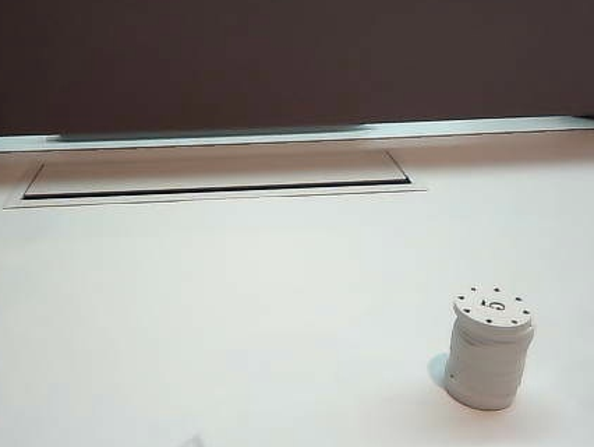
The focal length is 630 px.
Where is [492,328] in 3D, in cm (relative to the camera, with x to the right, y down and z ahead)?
(9.6, 5.2, 31.9)

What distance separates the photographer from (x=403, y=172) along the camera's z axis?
2.140 feet

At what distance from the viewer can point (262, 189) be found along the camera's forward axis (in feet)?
1.987

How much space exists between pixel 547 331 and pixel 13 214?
1.429 feet

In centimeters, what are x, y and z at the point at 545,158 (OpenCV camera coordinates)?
(26.3, -6.9, 69.0)

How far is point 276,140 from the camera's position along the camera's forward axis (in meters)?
0.736

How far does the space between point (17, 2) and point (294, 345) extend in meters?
0.458

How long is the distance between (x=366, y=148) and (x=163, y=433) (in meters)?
0.463

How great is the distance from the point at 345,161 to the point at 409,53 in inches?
5.37

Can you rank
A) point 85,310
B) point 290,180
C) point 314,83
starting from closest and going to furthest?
point 85,310
point 290,180
point 314,83

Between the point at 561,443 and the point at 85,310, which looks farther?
the point at 85,310

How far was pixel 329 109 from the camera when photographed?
710mm

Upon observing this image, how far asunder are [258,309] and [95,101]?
362 mm

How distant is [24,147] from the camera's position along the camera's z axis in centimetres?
69.9

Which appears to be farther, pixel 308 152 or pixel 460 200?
pixel 308 152

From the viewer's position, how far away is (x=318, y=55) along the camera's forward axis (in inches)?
26.74

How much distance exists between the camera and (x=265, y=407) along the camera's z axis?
337mm

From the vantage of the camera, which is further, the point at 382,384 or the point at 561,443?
the point at 382,384

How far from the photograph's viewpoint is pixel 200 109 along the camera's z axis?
0.688 metres

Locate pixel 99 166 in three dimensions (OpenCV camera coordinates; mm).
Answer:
(-207, -59, 654)

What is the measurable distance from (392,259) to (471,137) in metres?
0.321

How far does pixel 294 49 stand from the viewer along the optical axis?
2.208 feet

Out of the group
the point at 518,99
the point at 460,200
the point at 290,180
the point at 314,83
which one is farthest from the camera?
the point at 518,99
